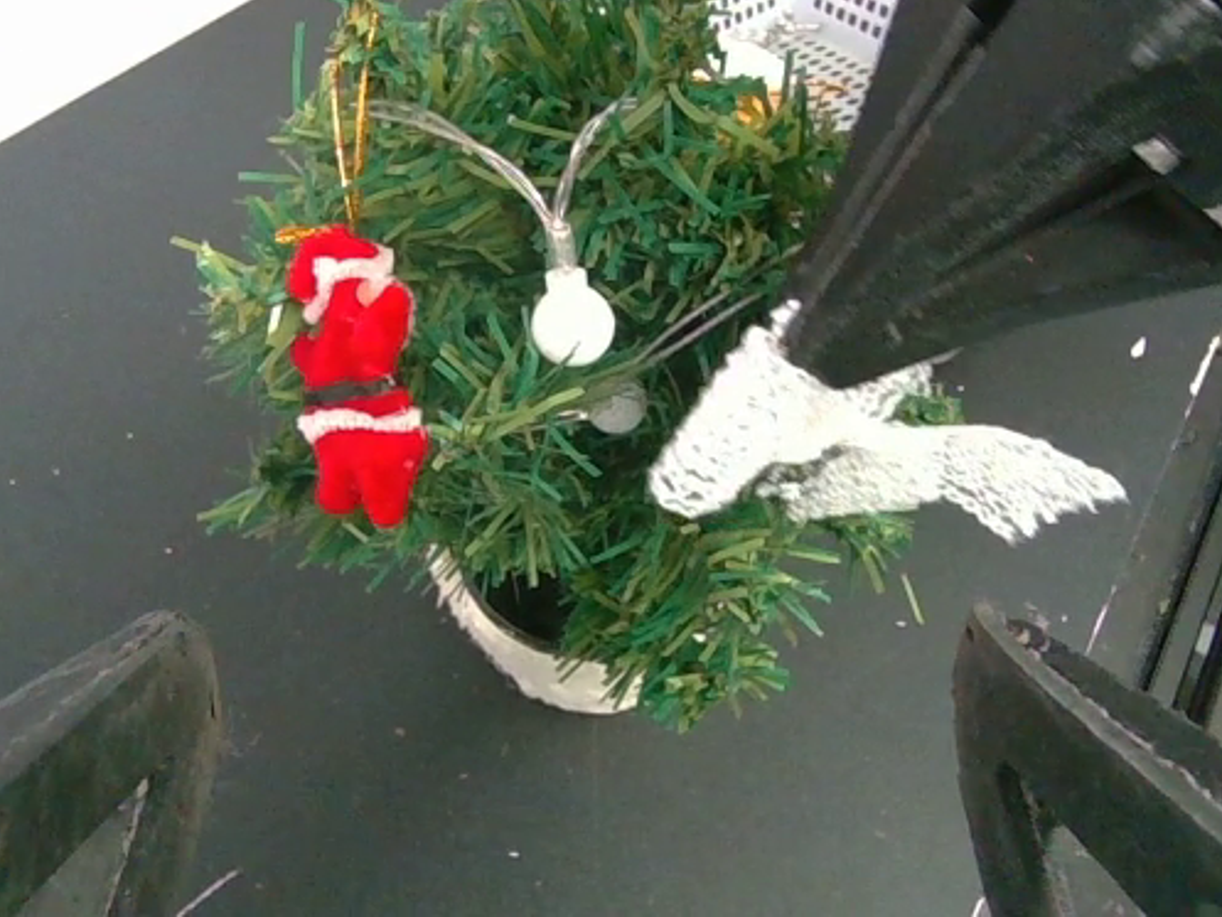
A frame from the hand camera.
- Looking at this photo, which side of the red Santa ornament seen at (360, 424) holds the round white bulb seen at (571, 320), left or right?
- right
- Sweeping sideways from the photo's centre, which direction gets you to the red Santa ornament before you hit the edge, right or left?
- left
